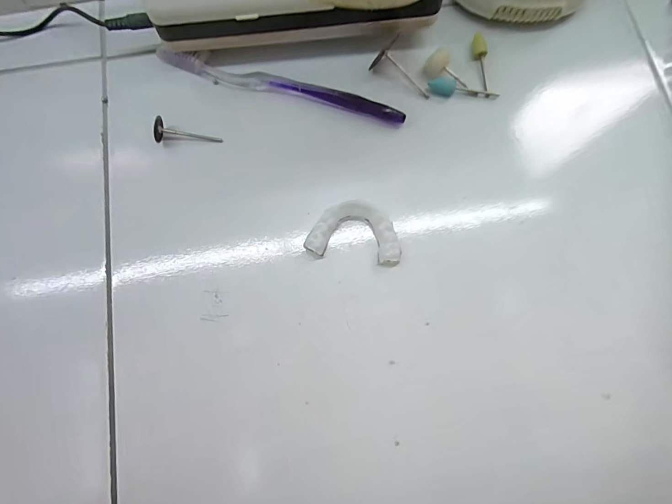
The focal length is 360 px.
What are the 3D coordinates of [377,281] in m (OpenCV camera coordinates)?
(0.027, 0.019, 0.236)

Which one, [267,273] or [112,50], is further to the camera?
[112,50]

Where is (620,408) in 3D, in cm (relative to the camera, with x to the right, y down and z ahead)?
(16.8, 9.2, 21.5)

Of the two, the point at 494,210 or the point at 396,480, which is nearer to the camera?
the point at 396,480

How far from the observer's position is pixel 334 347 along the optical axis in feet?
0.745

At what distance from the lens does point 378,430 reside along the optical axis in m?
0.215

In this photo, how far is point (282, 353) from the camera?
227 millimetres

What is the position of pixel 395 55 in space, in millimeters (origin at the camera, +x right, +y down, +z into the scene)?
(44, -146, 270)

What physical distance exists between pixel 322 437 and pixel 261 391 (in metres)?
0.045

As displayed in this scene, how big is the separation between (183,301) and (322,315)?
9.2 centimetres

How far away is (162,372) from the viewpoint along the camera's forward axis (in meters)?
0.226

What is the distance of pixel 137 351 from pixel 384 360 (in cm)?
15.6

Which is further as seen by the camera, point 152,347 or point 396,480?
point 152,347

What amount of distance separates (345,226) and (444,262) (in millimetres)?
70

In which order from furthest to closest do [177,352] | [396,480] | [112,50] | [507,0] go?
[112,50], [507,0], [177,352], [396,480]

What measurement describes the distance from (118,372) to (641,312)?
0.335 metres

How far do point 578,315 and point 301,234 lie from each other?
0.189 m

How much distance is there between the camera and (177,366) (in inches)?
8.90

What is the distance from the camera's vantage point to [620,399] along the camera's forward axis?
217 mm

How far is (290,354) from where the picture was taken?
226 millimetres

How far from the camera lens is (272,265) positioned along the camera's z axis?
0.240 metres

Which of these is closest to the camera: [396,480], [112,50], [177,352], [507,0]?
[396,480]

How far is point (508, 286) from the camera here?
0.242 m
